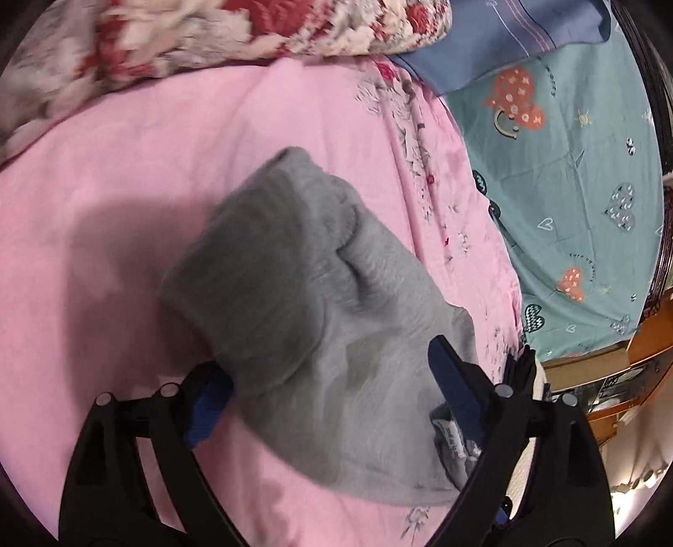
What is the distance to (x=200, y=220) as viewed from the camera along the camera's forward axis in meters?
0.112

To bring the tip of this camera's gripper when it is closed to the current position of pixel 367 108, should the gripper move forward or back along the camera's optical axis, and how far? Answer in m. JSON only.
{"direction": "forward", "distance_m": 0.135}

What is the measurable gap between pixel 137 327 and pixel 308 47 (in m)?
0.242

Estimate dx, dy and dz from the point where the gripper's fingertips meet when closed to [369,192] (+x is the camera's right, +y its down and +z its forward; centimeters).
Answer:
(3.1, -10.5, 10.3)

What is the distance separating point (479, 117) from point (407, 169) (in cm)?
37.6

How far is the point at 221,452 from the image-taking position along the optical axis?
0.305 ft

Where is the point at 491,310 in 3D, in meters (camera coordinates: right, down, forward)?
(0.349, 0.097, 0.503)

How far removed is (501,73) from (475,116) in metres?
0.138

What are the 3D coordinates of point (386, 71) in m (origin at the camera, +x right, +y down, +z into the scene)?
(0.083, -0.328, 0.336)

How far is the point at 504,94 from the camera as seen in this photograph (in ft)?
1.283

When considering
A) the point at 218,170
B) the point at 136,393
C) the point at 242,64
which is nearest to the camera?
the point at 136,393

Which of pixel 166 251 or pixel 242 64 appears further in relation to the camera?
pixel 242 64

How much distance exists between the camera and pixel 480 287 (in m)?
0.456

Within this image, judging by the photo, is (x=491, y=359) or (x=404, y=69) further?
(x=491, y=359)

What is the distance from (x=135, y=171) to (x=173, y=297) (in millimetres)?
63

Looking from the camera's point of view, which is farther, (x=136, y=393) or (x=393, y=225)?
(x=393, y=225)

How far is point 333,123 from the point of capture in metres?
0.214

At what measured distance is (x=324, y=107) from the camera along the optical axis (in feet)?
0.689

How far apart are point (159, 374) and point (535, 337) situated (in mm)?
1162

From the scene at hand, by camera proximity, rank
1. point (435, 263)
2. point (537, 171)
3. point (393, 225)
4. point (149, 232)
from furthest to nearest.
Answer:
point (537, 171)
point (435, 263)
point (393, 225)
point (149, 232)

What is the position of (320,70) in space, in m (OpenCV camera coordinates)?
(-0.018, -0.211, 0.220)

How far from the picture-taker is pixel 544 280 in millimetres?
632

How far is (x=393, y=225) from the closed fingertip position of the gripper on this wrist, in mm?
155

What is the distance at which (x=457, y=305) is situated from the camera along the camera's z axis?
0.351 meters

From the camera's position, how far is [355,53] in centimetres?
23.8

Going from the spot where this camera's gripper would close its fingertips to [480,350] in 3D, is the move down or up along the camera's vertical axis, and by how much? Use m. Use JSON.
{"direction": "down", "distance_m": 0.124}

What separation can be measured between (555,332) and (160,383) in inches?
47.05
